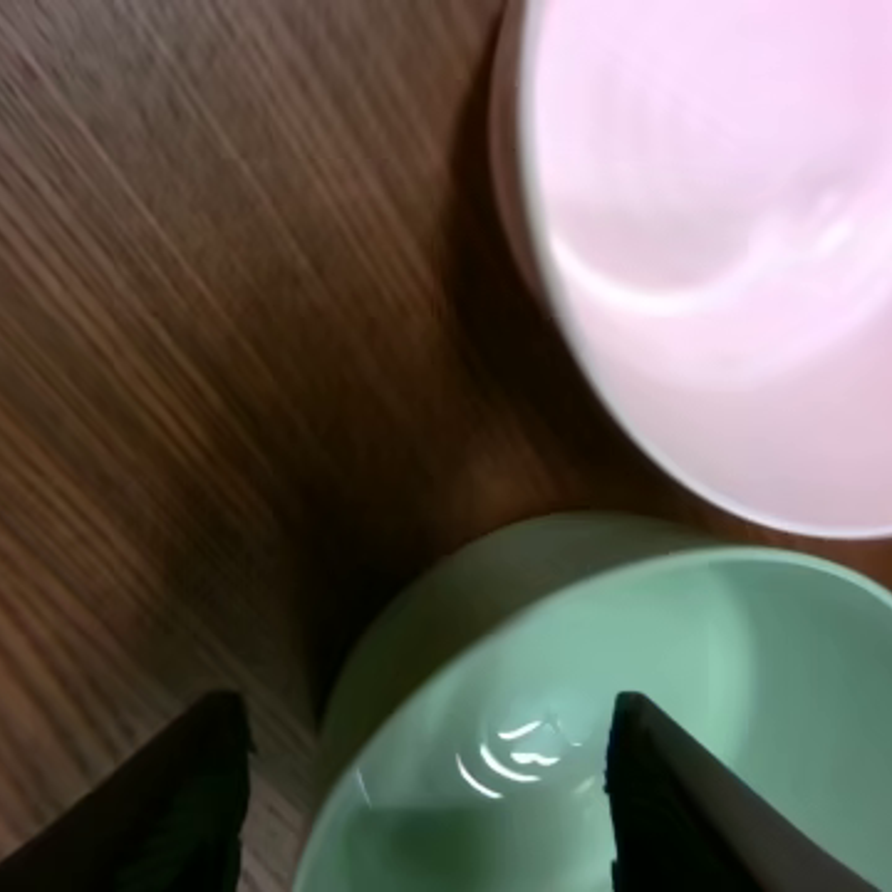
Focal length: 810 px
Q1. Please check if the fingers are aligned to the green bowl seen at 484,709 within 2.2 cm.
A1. nope

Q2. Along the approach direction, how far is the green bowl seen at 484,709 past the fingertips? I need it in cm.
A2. 5.6 cm

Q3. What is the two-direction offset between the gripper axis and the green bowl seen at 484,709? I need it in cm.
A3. right 1.1 cm, down 5.1 cm

